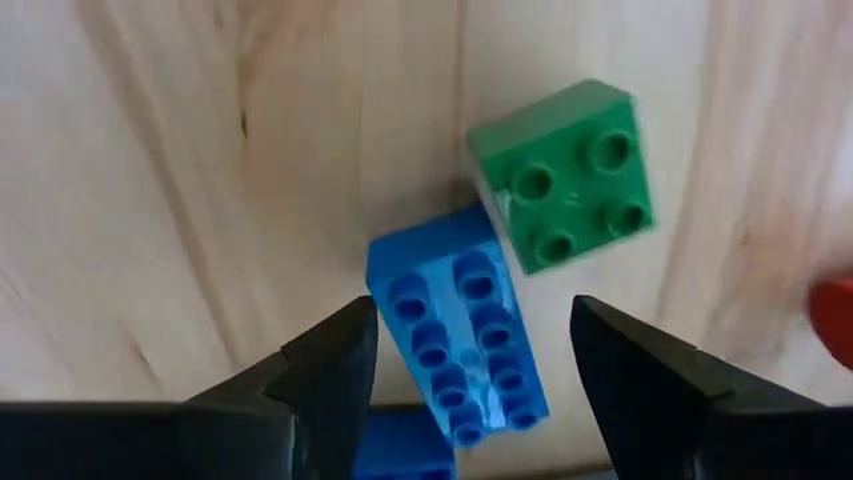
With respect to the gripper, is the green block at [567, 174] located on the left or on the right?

Pretty sure it's right.

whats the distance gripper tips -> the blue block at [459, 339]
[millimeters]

7 mm in a straight line.

